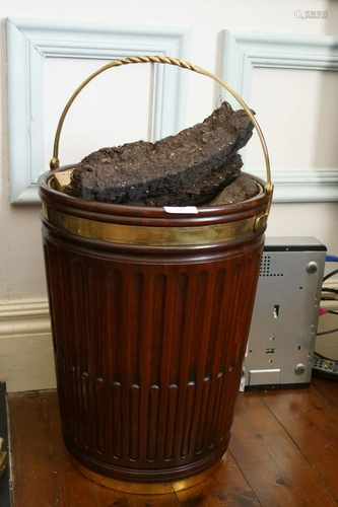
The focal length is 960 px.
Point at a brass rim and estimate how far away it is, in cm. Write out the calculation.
Pixel: (154, 232)
Edge pixels: (45, 218), (262, 228)
Size in pixels = √((262 − 45)² + (228 − 218)²) = 217 px
True size ≈ 30.7 cm
Depth = focal length × true size / size in pixels = 960 × 30.7 / 217 = 135.8 cm
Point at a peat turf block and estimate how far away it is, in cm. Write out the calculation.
Pixel: (166, 165)
Edge pixels: (65, 192), (250, 137)
Size in pixels = √((250 − 65)² + (192 − 137)²) = 193 px
True size ≈ 28.6 cm
Depth = focal length × true size / size in pixels = 960 × 28.6 / 193 = 142.3 cm
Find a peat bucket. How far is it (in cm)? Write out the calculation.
Pixel: (149, 327)
Edge pixels: (143, 491), (158, 59)
Size in pixels = √((158 − 143)² + (491 − 59)²) = 432 px
True size ≈ 64.1 cm
Depth = focal length × true size / size in pixels = 960 × 64.1 / 432 = 142.4 cm
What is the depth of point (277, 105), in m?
1.816
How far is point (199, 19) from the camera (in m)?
1.708
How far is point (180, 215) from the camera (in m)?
1.338
